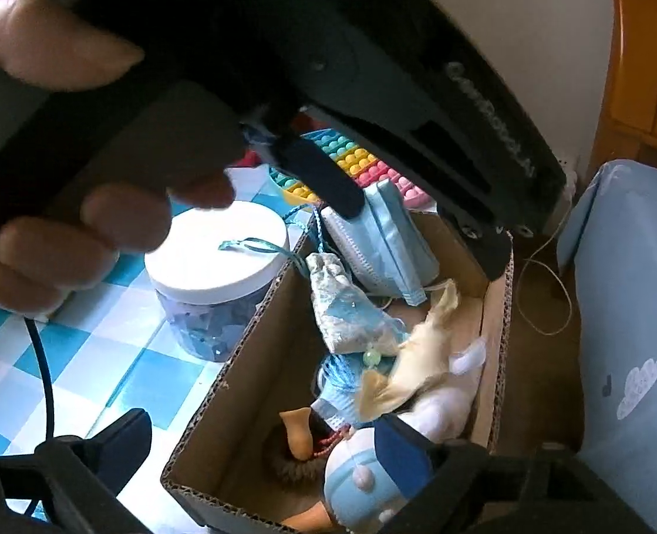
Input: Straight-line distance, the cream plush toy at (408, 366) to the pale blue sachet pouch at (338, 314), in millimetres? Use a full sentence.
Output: The cream plush toy at (408, 366) and the pale blue sachet pouch at (338, 314) are 50 mm apart.
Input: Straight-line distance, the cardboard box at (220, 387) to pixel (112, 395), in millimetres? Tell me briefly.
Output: The cardboard box at (220, 387) and pixel (112, 395) are 126 mm apart.
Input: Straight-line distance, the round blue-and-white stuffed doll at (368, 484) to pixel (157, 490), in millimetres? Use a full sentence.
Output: The round blue-and-white stuffed doll at (368, 484) and pixel (157, 490) are 137 mm apart.
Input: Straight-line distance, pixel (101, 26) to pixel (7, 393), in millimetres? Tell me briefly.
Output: Pixel (101, 26) and pixel (7, 393) are 324 mm apart.
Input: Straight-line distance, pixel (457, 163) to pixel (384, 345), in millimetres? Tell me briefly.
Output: Pixel (457, 163) and pixel (384, 345) are 156 mm apart.
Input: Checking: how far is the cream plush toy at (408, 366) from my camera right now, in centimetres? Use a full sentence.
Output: Looking through the camera, the cream plush toy at (408, 366) is about 22.1 cm away.
